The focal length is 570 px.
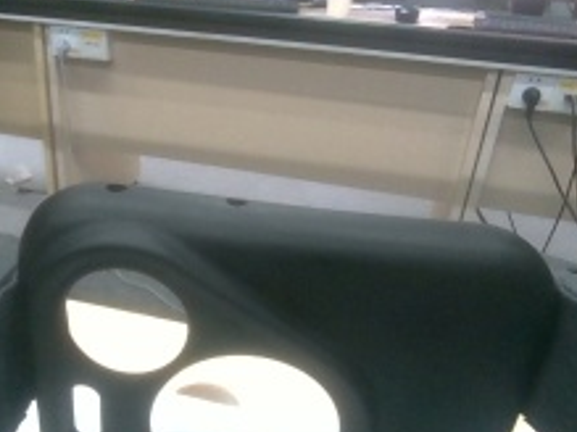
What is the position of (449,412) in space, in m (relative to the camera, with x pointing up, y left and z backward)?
(-0.029, -0.024, -0.088)

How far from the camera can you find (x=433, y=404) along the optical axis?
0.286 feet

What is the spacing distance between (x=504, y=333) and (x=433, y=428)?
0.018 meters

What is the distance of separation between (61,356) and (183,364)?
0.018 meters

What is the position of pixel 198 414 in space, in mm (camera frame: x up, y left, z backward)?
(-118, 53, -331)

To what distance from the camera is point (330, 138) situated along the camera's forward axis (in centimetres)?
157.5

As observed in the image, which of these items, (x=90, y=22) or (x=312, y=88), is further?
(x=312, y=88)

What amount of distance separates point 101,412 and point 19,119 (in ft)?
5.796

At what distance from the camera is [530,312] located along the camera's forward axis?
0.280 feet

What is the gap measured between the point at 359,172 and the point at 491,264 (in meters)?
1.541

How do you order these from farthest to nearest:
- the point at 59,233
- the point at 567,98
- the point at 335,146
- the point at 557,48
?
the point at 335,146, the point at 567,98, the point at 557,48, the point at 59,233

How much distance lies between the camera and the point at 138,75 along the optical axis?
5.057 feet

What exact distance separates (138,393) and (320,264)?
1.33 inches

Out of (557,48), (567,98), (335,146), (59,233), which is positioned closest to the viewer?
(59,233)

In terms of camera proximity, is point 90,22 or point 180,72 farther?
point 180,72

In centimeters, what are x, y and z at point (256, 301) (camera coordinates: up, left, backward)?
(-1.2, 0.5, -7.9)

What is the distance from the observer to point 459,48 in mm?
1052

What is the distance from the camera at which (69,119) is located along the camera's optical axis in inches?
64.14

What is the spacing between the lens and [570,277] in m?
0.092

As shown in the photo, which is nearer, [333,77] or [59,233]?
[59,233]

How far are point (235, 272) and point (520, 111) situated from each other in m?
1.504

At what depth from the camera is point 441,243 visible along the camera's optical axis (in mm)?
83

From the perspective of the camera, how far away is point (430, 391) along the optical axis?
3.40 inches
